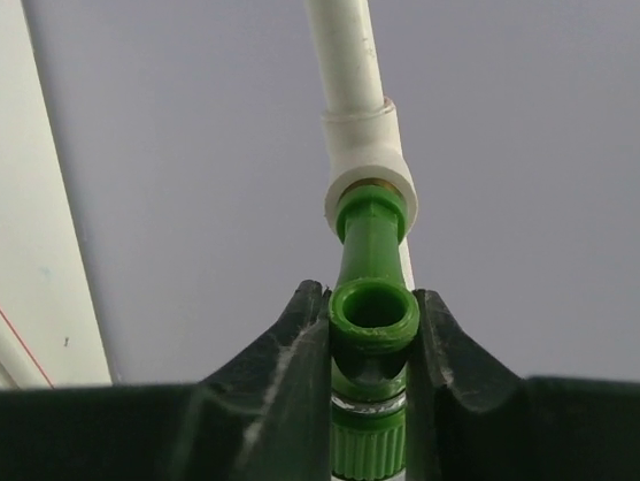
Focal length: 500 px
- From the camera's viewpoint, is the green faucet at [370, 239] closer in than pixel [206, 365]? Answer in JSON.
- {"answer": true}
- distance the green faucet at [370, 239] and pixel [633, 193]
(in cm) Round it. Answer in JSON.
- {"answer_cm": 60}
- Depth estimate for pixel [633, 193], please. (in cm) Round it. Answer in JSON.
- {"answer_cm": 60}
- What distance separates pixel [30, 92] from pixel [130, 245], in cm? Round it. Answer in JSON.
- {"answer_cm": 22}
